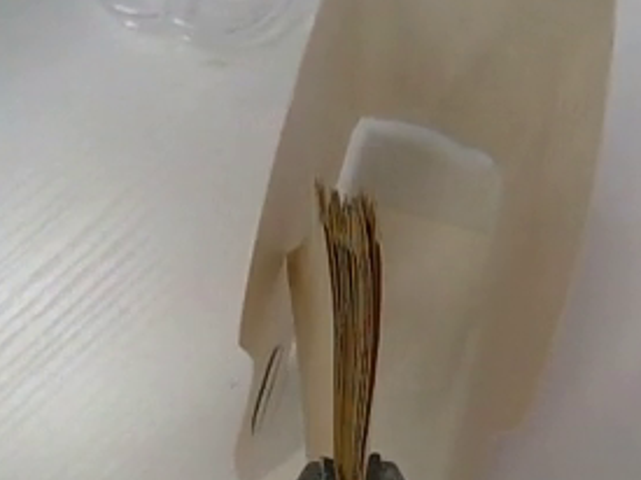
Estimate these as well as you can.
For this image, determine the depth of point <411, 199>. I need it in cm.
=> Maybe 30.7cm.
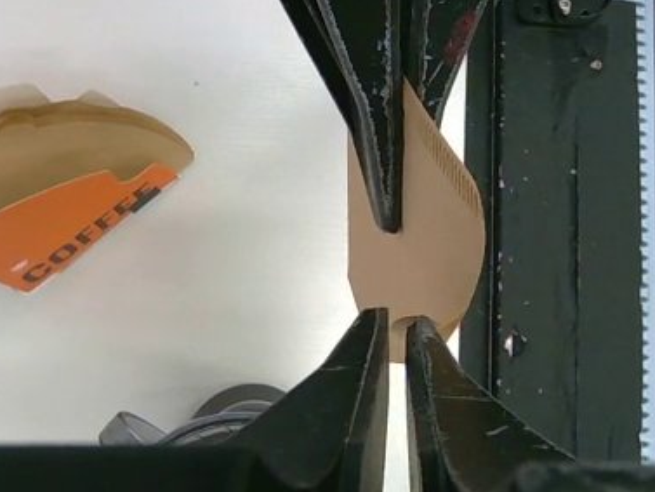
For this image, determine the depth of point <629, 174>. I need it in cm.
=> Maybe 51.4cm.
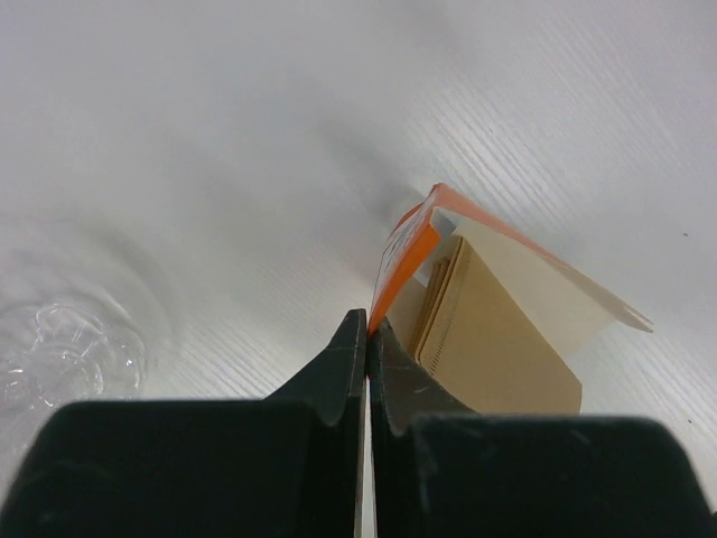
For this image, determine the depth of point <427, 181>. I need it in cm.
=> Maybe 27.0cm.
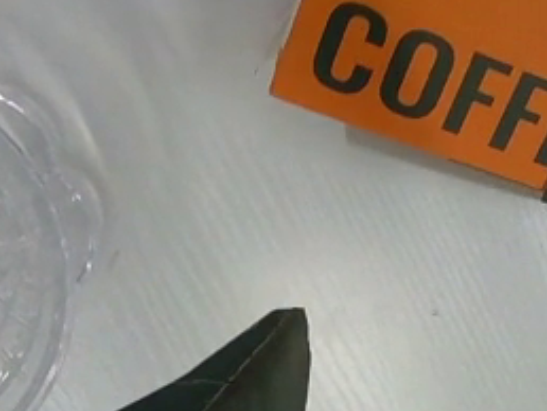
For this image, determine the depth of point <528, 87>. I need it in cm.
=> Maybe 22.8cm.
